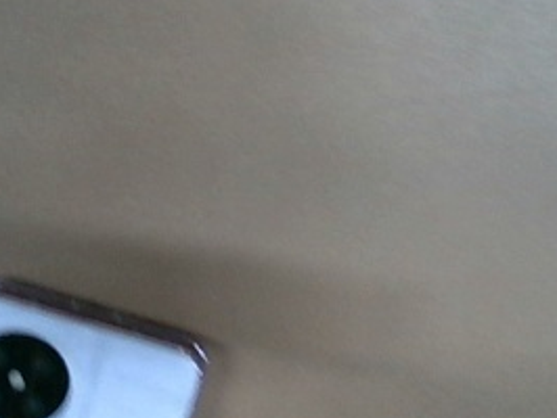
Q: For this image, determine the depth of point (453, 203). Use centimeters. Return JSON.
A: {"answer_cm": 24.2}
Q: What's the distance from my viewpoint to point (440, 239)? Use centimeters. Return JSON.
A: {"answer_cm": 24.4}
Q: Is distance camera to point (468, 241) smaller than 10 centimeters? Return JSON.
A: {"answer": false}
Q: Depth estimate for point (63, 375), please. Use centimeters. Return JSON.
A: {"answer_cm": 24.2}
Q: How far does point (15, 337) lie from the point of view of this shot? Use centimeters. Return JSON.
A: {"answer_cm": 23.9}
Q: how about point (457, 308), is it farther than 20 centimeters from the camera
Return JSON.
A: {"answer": true}
